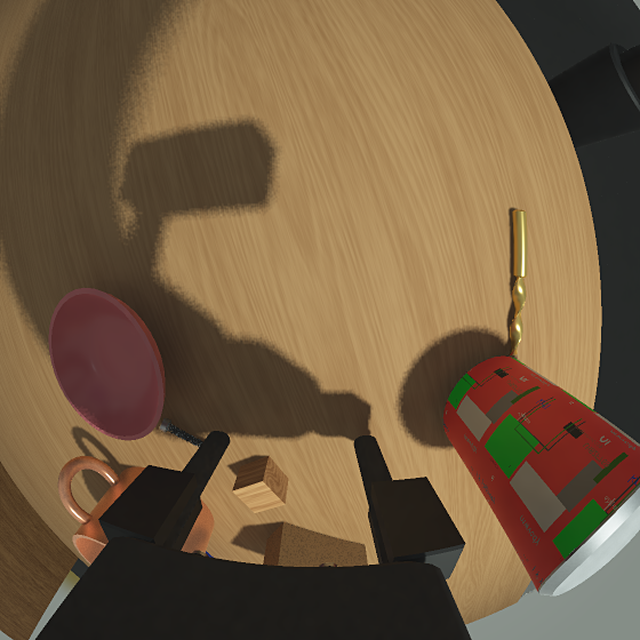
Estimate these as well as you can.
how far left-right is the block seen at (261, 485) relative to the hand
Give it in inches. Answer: Roughly 0.7 in to the left.
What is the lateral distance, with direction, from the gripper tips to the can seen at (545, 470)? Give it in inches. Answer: About 3.7 in to the right, I think.
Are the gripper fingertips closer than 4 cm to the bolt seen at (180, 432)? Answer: No.
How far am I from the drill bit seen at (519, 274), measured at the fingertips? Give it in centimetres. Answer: Looks like 15.9 cm.
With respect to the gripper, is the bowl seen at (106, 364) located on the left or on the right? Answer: For the bowl seen at (106, 364), it's left.
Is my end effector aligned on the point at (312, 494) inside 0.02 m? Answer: No.
